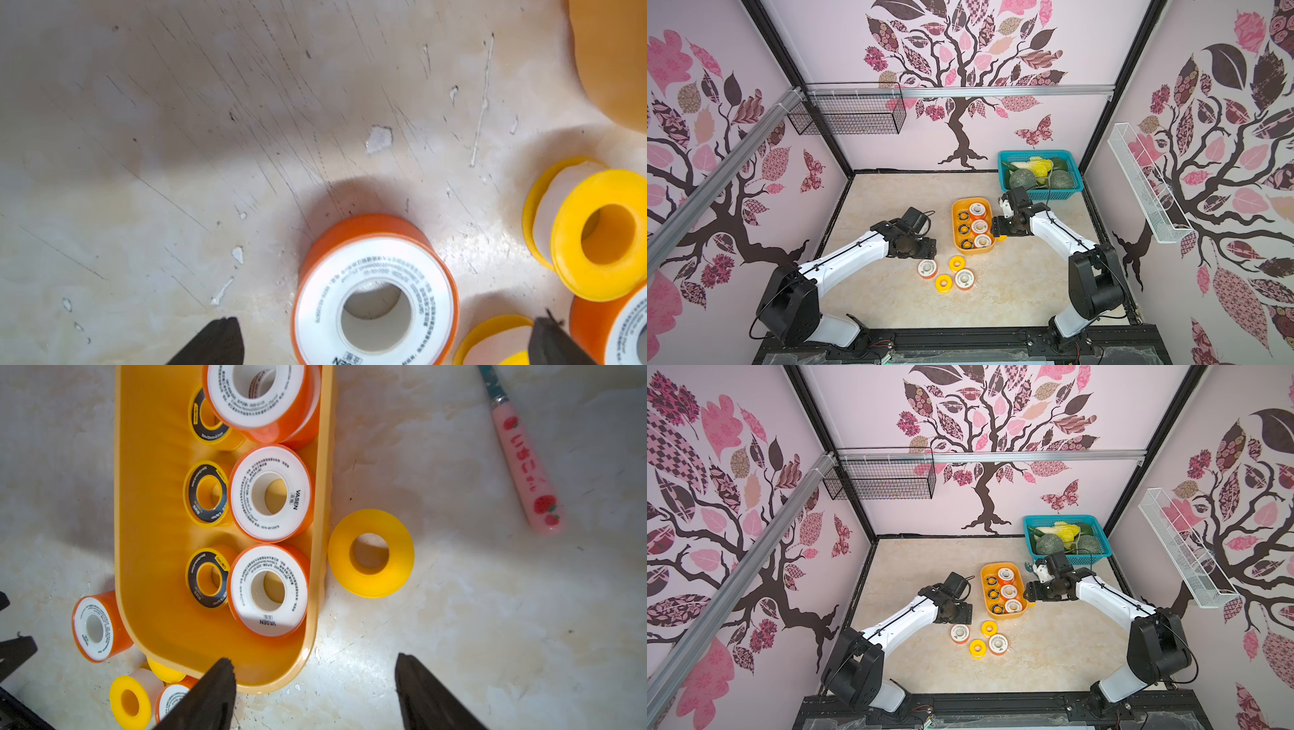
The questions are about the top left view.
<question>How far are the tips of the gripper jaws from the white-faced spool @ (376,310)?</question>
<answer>8.4 cm</answer>
